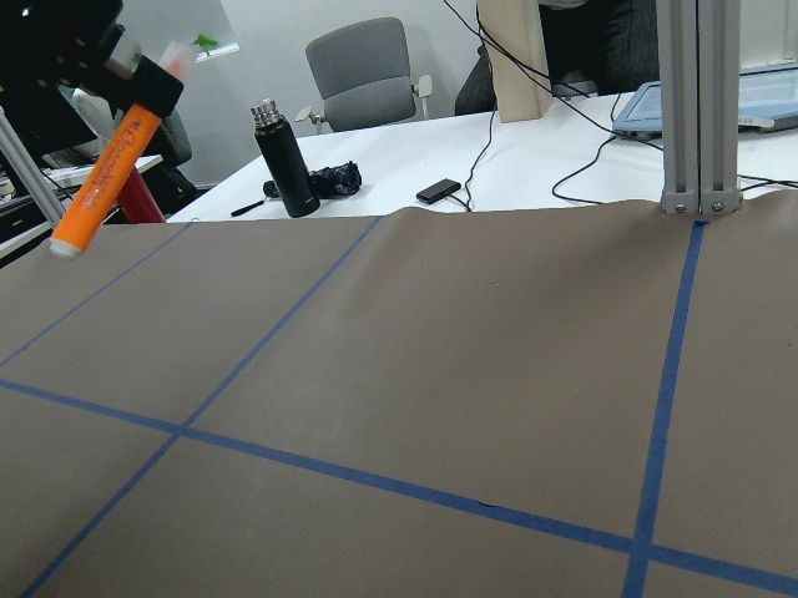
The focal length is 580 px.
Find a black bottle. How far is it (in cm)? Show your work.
Position in the image: (276, 137)
Edges: (268, 165), (299, 151)
Apparent span = √((299 - 268)² + (165 - 151)²) = 34 px
Real span ≈ 6.5 cm
Depth = focal length × real span / apparent span = 580 × 6.5 / 34 = 110.9 cm
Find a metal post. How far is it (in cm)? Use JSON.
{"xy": [700, 30], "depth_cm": 48.0}
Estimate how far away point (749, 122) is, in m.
0.889
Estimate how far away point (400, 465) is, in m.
0.427
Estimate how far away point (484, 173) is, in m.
1.090
